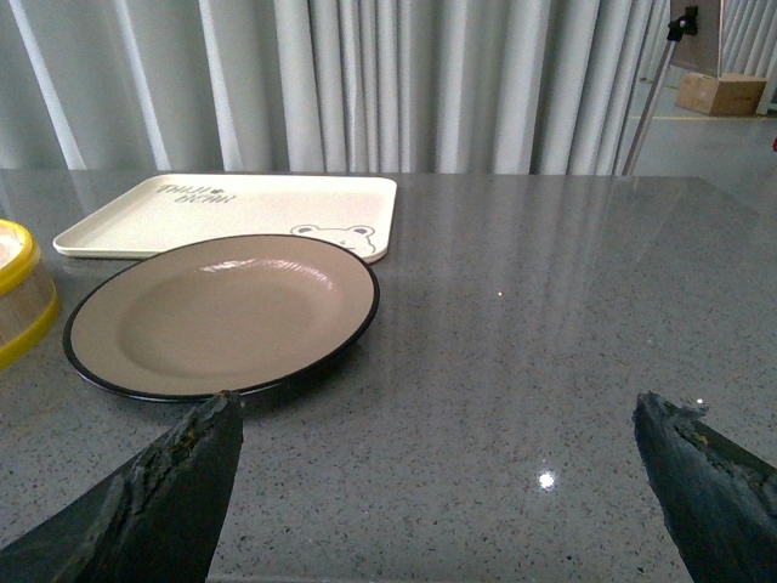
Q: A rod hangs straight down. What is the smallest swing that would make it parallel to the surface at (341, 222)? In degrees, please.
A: roughly 89 deg
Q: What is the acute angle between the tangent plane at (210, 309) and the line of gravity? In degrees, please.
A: roughly 86 deg
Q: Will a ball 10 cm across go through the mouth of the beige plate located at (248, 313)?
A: yes
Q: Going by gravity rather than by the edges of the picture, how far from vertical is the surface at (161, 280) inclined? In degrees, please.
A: roughly 60 deg
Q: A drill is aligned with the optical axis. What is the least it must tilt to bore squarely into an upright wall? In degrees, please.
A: roughly 30 deg
